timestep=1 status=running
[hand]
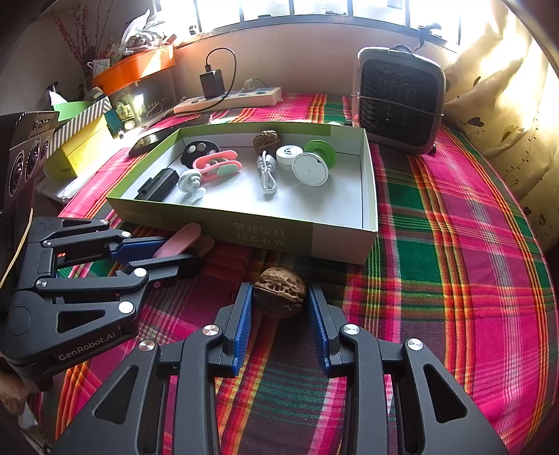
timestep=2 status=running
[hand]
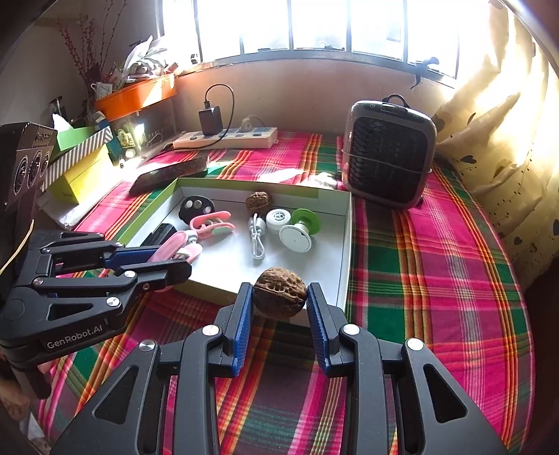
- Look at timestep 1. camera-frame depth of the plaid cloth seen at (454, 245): 5.5 in
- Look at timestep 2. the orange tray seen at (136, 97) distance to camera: 15.3 in
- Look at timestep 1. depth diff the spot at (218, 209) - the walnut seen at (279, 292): 0.9 in
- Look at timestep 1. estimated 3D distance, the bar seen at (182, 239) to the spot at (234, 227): 1.5 in
